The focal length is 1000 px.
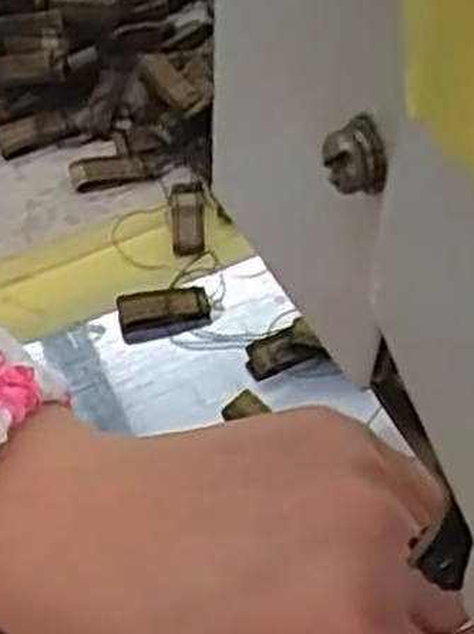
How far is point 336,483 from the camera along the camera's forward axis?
0.190 m

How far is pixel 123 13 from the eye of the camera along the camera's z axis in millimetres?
346

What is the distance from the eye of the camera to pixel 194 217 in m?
0.307

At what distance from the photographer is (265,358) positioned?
27.5 centimetres

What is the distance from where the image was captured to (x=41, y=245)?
30.0 cm

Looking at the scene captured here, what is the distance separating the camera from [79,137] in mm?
331

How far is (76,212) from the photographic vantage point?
0.310 metres

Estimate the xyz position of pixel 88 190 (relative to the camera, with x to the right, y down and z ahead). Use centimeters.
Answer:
(-4.6, -3.9, 31.6)

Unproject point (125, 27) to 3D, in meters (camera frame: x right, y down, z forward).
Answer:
(-0.037, -0.095, 0.343)

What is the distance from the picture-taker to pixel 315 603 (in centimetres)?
17.3

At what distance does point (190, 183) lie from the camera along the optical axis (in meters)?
0.316

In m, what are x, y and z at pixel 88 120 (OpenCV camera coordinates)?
(-0.048, -0.063, 0.332)
